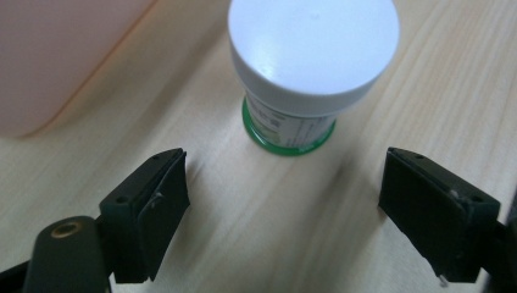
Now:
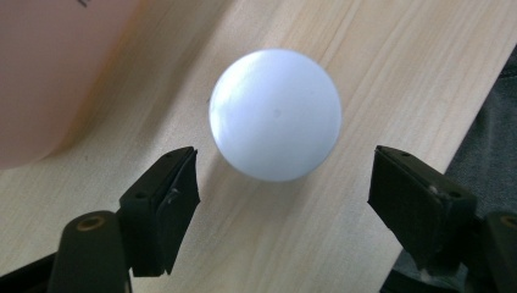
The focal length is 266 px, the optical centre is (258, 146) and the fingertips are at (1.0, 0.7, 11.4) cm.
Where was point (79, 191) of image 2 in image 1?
[62, 176]
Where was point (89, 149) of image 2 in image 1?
[84, 130]
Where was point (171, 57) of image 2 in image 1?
[188, 42]
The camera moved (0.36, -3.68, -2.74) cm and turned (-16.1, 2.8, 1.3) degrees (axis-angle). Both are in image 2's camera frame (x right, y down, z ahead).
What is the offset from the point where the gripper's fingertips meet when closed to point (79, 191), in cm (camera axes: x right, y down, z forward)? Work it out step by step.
Match in image 1: (62, 176)
Lens distortion: small
Corrected for the turn = (62, 176) rotated by (16.1, -2.8, -1.3) degrees = (40, 105)
Parallax in y = 105 - 191 = -86 px
Pixels from centre = 105 - 146 = -41 px
Depth = (focal length * move down - pixels from centre * move ahead) / parallax = (266 * (-3.68) - (-41) * (-2.74)) / (-86) = (-978.88 - 112.34) / (-86) = -1091.22 / (-86) = 12.7 cm
Right of the camera = (x - centre x) * depth / focal length = (79 - 258) * 12.7 / 266 = -8.5 cm
Down from the camera = (y - centre y) * depth / focal length = (191 - 146) * 12.7 / 266 = 2.1 cm
Offset = (right, down, depth) - fingertips = (-8.5, 2.1, 12.7) - (1.0, 0.7, 11.4) = (-9.5, 1.4, 1.3) cm
Would closing now pinch that exact spot? no
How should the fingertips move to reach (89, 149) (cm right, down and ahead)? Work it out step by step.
Match in image 1: (84, 130)
Lens distortion: small
Corrected for the turn = (84, 130) rotated by (16.1, -2.8, -1.3) degrees = (53, 54)
Parallax in y = 54 - 149 = -95 px
Pixels from centre = 54 - 146 = -92 px
Depth = (focal length * move down - pixels from centre * move ahead) / parallax = (266 * (-3.68) - (-92) * (-2.74)) / (-95) = (-978.88 - 252.08) / (-95) = -1230.96 / (-95) = 13.0 cm
Right of the camera = (x - centre x) * depth / focal length = (89 - 258) * 13.0 / 266 = -8.3 cm
Down from the camera = (y - centre y) * depth / focal length = (149 - 146) * 13.0 / 266 = 0.1 cm
Offset = (right, down, depth) - fingertips = (-8.3, 0.1, 13.0) - (1.0, 0.7, 11.4) = (-9.3, -0.6, 1.6) cm
Would closing now pinch that exact spot? no
